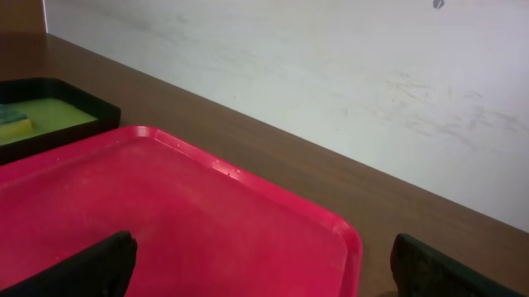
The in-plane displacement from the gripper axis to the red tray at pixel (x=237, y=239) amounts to 3 cm left and 16 cm down.
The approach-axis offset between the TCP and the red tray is 17 cm.
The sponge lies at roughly 37 cm from the camera.
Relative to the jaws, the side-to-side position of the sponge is 34 cm left.
